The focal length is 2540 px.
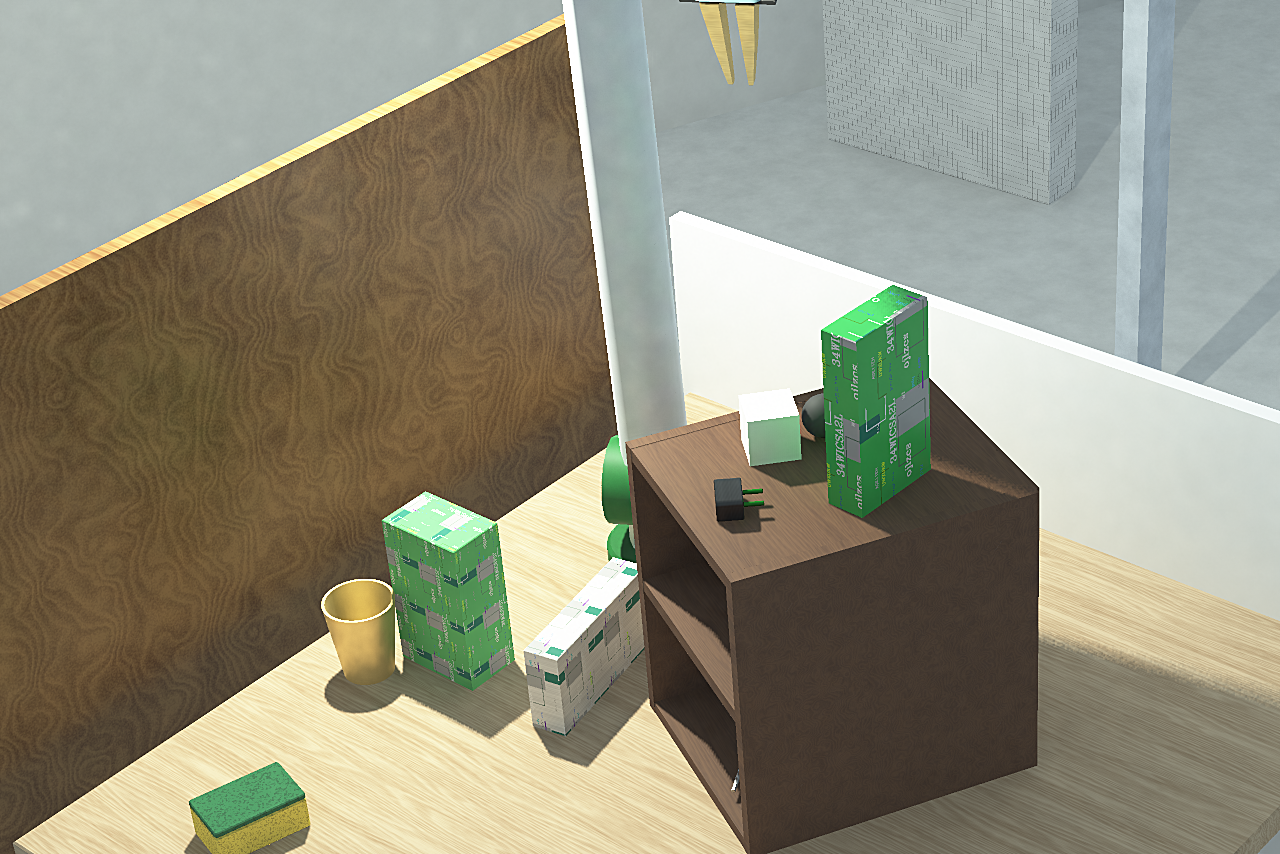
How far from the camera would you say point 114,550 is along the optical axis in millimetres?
2452

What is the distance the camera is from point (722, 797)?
7.628 ft

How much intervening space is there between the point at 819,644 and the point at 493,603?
0.43 meters

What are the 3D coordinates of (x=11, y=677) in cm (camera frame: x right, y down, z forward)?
(-59.5, 23.7, 240.2)

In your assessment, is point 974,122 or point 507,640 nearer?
point 507,640

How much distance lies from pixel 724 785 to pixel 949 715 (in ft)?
0.73

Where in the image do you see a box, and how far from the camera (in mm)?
(585, 648), 2434 mm

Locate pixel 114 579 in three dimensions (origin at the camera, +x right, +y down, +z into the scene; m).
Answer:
(-0.511, 0.148, 2.463)

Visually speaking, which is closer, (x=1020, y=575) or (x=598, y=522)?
(x=1020, y=575)

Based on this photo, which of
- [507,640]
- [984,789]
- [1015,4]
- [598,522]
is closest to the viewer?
[984,789]

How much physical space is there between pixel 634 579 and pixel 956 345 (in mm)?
433

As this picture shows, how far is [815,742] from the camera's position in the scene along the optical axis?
2.23 meters

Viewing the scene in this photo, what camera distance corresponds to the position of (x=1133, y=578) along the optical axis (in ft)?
8.48

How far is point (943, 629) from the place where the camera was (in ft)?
7.29

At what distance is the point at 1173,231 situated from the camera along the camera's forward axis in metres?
4.95

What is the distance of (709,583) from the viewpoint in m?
2.36

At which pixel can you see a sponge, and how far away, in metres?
[250, 811], 2.318 metres

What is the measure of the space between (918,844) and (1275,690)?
40.4 cm

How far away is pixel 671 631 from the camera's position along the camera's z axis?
2.42 m
